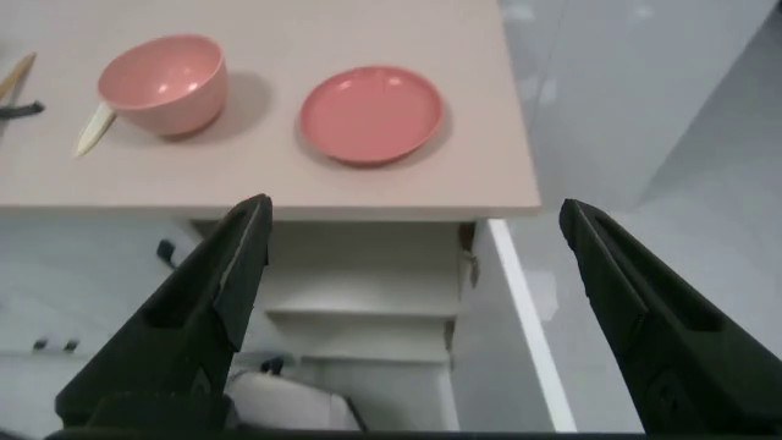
- For a two-finger grasp, how wide is the pink bowl @ (164,81) in m? Number only.
= 0.141
- For the log: distance between the pink bowl @ (164,81) and the pink plate @ (373,109) in m? Number only.
= 0.280
- The pink plate @ (373,109) is how far from the camera in m? Number only.
= 0.522
